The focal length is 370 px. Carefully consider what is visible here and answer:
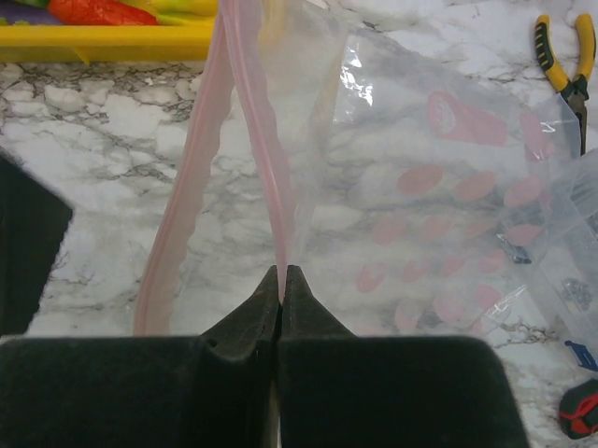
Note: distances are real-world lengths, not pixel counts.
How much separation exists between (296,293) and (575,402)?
1.316ft

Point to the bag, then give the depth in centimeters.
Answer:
(439, 178), 37.8 centimeters

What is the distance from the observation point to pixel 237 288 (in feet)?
1.167

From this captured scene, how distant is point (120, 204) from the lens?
0.353 m

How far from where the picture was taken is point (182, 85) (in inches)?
14.51

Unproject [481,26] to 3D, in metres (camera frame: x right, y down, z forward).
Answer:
(0.201, -0.222, 0.404)

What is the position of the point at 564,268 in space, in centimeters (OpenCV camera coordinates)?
(24.8, 4.0, 34.2)

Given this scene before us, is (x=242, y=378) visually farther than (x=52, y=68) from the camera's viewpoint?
No

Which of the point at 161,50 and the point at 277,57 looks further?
the point at 277,57

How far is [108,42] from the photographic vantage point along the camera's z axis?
30.7cm

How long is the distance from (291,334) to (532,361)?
15.61 inches

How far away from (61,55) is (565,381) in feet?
1.961

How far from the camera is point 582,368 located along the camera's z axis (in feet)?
1.242

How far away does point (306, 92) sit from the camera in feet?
1.249

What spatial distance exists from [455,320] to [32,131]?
45.9 centimetres

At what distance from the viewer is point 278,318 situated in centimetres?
9.4

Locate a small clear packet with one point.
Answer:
(584, 271)

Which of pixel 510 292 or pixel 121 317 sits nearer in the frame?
pixel 121 317

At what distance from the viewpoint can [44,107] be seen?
355 mm
